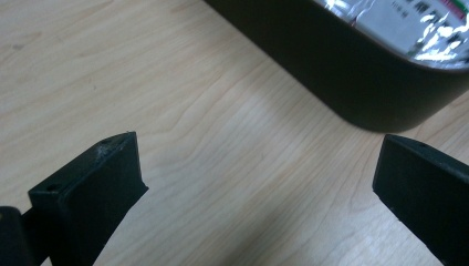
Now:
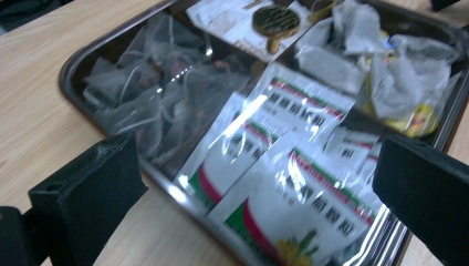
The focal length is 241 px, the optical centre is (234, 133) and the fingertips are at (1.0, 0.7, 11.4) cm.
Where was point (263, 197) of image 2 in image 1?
[376, 11]
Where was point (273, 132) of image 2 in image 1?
out of view
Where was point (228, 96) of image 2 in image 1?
out of view
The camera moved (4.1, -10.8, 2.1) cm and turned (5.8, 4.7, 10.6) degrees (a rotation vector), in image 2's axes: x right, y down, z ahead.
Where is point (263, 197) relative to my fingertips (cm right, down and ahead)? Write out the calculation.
Match in image 1: (376, 11)
Lens distortion: small
Without the rotation = (376, 11) rotated by (-5.8, -4.7, -10.6) degrees = (325, 24)
Shift in y = 24 - 197 = -173 px
Pixels from centre = 24 - 133 = -109 px
Depth = (focal length * move down - pixels from centre * move ahead) / shift = (241 * (-10.8) - (-109) * 2.1) / (-173) = (-2602.8 - (-228.9)) / (-173) = -2373.9 / (-173) = 13.7 cm
Right of the camera = (x - centre x) * depth / focal length = (263 - 234) * 13.7 / 241 = 1.6 cm
Down from the camera = (y - centre y) * depth / focal length = (197 - 133) * 13.7 / 241 = 3.6 cm
From the fingertips = (right, down, depth) - fingertips = (1.6, 3.6, 13.7) - (1.0, 0.7, 11.4) = (0.6, 2.9, 2.3) cm
If I closed now, would that point be between the fingertips? no
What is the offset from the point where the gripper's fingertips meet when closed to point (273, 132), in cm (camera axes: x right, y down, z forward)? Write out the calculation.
Match in image 1: out of view, so can't triangulate
Depth: about 15.3 cm
Right of the camera = (x - centre x) * depth / focal length = (273 - 234) * 15.3 / 241 = 2.5 cm
Down from the camera = (y - centre y) * depth / focal length = (132 - 133) * 15.3 / 241 = -0.1 cm
From the fingertips = (right, down, depth) - fingertips = (2.5, -0.1, 15.3) - (1.0, 0.7, 11.4) = (1.5, -0.8, 3.9) cm
If I closed now, would that point be between the fingertips? no
